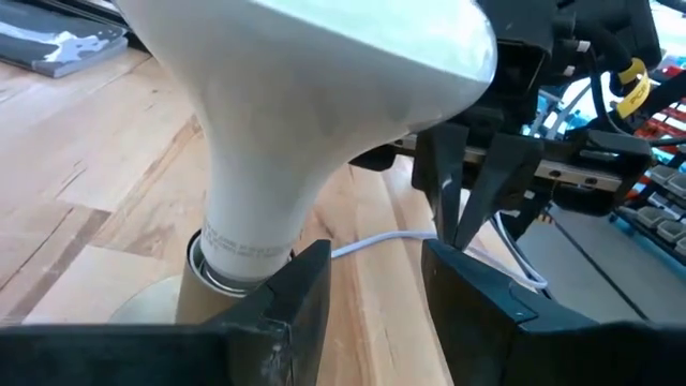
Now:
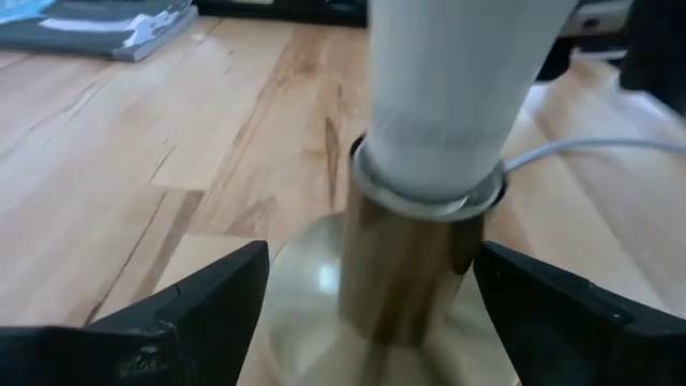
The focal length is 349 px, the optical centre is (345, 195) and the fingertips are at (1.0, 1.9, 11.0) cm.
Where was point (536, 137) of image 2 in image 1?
[390, 222]
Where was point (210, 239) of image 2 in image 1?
[110, 253]
